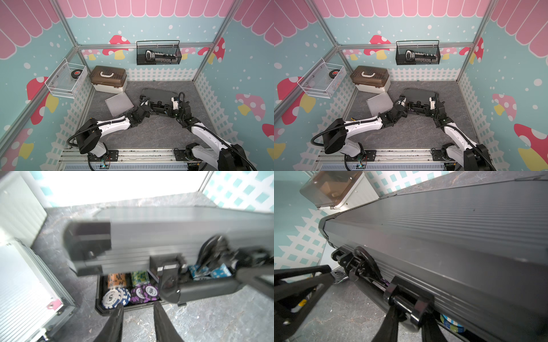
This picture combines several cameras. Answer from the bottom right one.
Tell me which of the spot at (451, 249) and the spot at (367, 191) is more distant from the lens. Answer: the spot at (367, 191)
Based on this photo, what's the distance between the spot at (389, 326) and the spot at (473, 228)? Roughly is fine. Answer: 9 centimeters
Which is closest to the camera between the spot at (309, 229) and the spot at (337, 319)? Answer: the spot at (337, 319)
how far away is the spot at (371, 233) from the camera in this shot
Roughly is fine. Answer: 10 centimeters
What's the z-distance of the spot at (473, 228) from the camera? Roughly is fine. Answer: 7 centimeters
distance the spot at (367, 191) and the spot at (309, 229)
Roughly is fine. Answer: 46 centimeters
